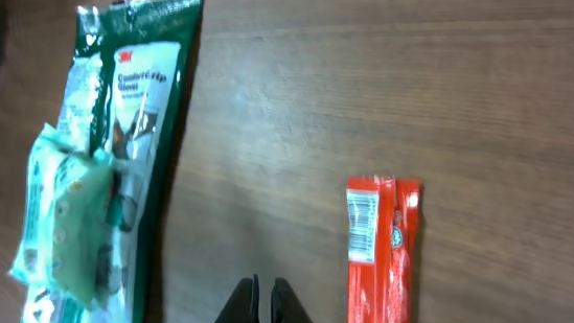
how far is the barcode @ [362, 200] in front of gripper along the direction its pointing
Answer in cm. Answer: Approx. 7.4 cm
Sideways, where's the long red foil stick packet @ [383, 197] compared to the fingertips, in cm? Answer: 5.6 cm right
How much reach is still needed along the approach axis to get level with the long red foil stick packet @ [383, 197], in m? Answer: Approx. 0.070 m
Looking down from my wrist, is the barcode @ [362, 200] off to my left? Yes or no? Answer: No
